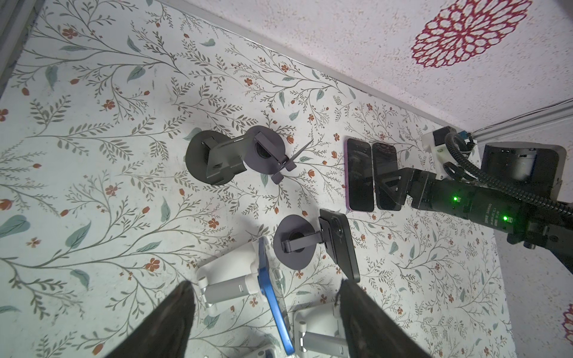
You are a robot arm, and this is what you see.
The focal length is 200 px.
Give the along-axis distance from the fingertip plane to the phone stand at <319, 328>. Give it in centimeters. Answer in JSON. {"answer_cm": 12.5}
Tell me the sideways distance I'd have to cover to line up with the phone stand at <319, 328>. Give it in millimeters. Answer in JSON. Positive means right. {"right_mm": 84}
